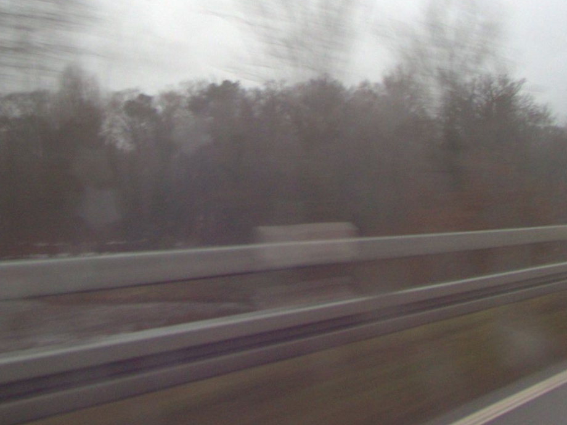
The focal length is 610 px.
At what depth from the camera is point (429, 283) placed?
12473 millimetres

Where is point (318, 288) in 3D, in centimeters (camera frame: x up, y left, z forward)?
(-124, -57, 1064)

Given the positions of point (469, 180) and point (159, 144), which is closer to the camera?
point (469, 180)

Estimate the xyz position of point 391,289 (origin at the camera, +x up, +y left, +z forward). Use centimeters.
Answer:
(-130, -187, 1120)

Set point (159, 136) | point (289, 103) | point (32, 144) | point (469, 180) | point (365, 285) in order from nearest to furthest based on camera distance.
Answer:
point (32, 144)
point (365, 285)
point (289, 103)
point (469, 180)
point (159, 136)

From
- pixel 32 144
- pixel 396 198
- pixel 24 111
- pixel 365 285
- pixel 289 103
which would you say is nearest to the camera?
pixel 32 144

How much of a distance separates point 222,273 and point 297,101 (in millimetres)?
52250

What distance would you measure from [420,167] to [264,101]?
3838mm

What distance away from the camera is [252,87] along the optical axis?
11.4 metres

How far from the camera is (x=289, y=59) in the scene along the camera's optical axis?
42.3ft

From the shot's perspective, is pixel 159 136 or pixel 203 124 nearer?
pixel 203 124

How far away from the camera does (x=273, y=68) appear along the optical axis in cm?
1257

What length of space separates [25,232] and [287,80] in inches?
269

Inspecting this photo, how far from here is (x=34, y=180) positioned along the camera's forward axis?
6282 mm

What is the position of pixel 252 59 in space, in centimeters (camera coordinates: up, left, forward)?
(324, 69, 1334)

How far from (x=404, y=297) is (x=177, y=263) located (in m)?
4.95

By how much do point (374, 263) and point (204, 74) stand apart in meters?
7.64

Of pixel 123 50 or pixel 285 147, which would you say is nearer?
pixel 123 50

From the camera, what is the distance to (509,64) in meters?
18.7

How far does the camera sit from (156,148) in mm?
65780

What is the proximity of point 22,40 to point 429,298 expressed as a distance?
450 inches

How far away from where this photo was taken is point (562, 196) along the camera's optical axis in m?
24.1

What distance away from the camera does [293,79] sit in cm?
1290
